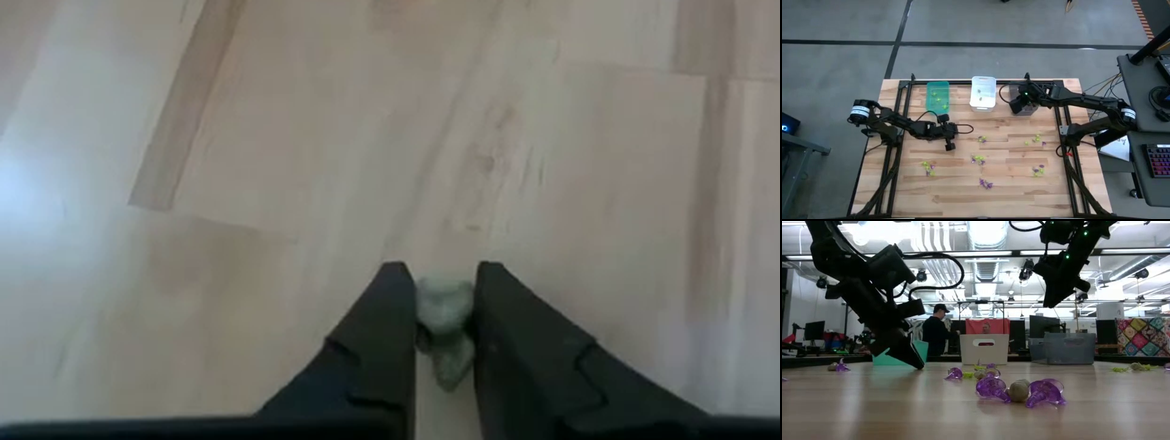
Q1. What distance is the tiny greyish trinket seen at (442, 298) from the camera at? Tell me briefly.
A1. It's roughly 4.4 inches from the lens.

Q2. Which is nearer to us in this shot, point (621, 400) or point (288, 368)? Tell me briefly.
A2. Point (621, 400), I think.

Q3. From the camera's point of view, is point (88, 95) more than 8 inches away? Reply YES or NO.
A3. NO

